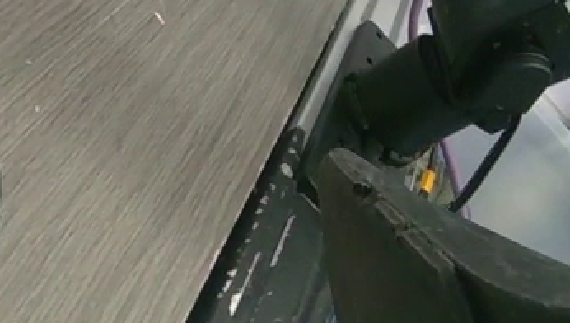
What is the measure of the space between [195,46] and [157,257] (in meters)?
0.135

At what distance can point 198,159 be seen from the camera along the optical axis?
35.5cm

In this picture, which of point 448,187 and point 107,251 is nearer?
point 107,251

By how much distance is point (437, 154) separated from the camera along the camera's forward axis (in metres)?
0.518

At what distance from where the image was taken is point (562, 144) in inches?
29.29

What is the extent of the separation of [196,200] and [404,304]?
24.7cm

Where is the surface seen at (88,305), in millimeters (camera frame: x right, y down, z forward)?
(-76, 55, 273)

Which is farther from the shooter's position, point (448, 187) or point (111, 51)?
point (448, 187)

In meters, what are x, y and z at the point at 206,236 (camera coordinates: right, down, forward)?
(-0.037, 0.034, 0.336)

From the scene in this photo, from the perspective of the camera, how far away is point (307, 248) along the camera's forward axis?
38.6cm

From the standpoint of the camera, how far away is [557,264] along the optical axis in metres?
0.092

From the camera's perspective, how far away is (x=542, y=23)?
0.372 m

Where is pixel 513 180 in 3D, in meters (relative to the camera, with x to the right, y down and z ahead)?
(0.181, 0.013, 0.619)

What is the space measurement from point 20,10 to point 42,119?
0.184ft

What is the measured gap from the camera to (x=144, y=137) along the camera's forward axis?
33.2 cm

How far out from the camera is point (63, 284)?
0.879 feet

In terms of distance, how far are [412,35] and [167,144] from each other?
272mm

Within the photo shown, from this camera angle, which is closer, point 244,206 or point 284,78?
point 244,206

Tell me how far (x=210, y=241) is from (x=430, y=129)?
0.168 m

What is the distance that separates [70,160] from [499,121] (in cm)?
24.1

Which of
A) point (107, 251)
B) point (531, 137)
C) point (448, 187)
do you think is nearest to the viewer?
point (107, 251)

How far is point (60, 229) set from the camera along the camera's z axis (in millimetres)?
277

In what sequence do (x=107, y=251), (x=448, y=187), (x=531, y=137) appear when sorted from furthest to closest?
(x=531, y=137), (x=448, y=187), (x=107, y=251)
